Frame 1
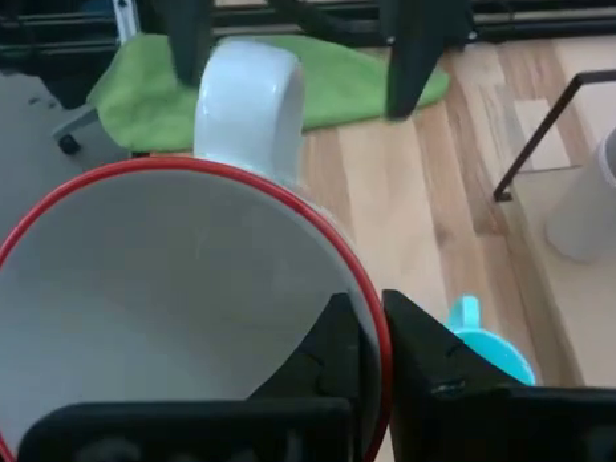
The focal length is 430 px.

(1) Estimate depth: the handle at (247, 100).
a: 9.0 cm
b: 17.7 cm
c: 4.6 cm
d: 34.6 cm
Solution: a: 9.0 cm
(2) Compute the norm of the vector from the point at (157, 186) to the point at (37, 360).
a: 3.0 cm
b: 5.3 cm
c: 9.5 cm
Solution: b: 5.3 cm
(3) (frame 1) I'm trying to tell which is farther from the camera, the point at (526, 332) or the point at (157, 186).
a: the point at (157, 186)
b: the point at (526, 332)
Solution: b: the point at (526, 332)
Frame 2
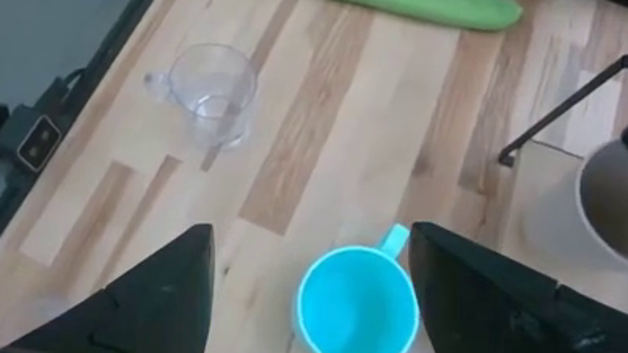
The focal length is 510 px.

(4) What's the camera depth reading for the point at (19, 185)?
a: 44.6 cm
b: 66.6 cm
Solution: a: 44.6 cm
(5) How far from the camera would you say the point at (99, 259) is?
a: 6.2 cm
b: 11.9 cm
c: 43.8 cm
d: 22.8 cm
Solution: c: 43.8 cm
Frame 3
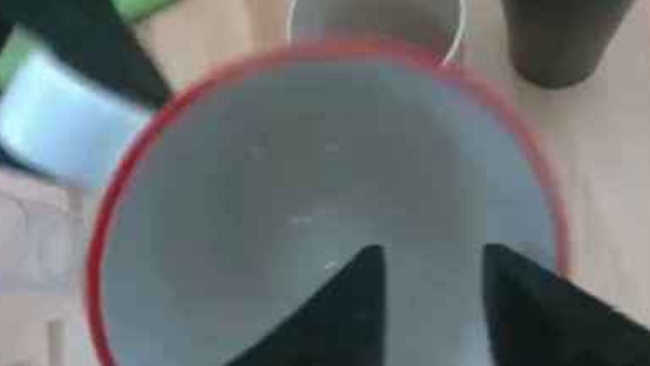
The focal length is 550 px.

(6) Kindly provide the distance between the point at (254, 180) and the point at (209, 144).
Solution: 1.6 cm
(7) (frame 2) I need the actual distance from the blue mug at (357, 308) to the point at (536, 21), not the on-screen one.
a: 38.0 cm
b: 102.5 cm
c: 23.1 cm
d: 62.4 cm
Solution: a: 38.0 cm
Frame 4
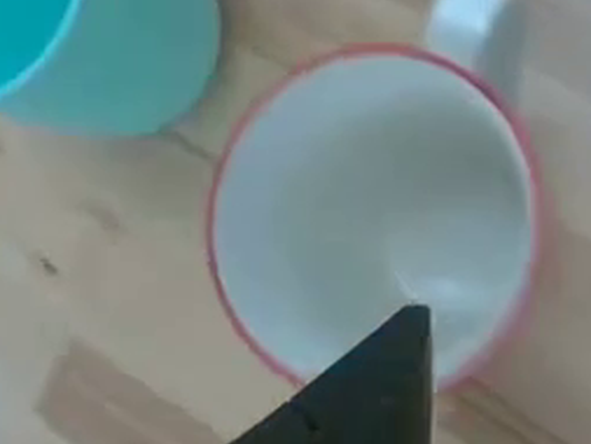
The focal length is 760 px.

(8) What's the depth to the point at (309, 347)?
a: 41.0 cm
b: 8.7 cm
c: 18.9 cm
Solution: c: 18.9 cm
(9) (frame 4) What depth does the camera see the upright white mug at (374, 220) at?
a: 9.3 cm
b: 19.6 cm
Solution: b: 19.6 cm
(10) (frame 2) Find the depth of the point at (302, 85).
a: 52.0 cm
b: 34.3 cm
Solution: a: 52.0 cm
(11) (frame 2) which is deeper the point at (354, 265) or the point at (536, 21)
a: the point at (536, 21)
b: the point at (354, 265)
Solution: a: the point at (536, 21)
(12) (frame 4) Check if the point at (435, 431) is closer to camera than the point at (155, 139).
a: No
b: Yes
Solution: b: Yes
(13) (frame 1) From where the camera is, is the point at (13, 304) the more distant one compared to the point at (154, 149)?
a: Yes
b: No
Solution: b: No
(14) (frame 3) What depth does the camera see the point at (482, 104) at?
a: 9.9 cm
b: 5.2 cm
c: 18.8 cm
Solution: a: 9.9 cm
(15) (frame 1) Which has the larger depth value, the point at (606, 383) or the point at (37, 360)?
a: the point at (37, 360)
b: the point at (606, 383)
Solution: b: the point at (606, 383)
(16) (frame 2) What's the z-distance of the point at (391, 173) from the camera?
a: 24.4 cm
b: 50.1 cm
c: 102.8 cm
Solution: b: 50.1 cm
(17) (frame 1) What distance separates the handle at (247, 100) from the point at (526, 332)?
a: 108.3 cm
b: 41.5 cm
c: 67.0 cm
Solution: b: 41.5 cm
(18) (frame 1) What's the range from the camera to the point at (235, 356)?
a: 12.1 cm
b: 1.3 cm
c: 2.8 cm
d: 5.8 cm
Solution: a: 12.1 cm
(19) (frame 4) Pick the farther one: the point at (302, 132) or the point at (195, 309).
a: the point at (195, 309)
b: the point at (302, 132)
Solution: a: the point at (195, 309)
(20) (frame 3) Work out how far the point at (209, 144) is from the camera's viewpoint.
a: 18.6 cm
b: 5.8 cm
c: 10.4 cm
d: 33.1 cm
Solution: c: 10.4 cm
